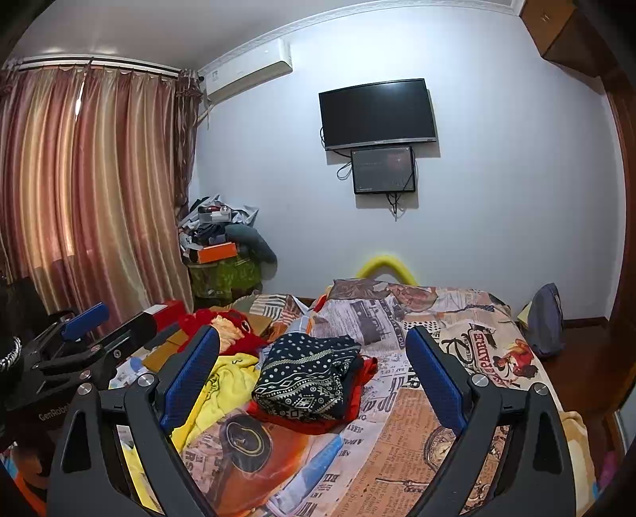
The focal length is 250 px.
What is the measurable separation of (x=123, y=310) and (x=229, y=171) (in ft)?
4.700

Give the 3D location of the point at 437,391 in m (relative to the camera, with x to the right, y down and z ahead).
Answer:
(0.051, 0.051, 0.078)

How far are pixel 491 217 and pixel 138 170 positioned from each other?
2.544 metres

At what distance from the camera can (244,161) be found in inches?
73.48

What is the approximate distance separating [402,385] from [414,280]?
3.925 feet

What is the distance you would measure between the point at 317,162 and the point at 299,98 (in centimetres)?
54.7

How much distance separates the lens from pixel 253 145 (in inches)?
70.63

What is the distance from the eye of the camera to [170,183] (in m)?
1.779

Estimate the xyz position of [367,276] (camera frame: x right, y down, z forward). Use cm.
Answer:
(39.6, 8.5, 165.6)

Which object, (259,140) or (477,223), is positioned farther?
(259,140)

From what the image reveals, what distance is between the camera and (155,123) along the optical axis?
5.059ft

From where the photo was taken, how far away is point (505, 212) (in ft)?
3.816

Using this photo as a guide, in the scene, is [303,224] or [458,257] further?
[303,224]

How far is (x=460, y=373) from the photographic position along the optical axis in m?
0.074

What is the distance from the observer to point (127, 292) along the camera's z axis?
4.541 ft

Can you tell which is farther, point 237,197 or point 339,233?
point 237,197

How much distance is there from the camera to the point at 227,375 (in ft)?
1.814

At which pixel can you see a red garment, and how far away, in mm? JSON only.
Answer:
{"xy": [368, 368], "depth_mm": 549}
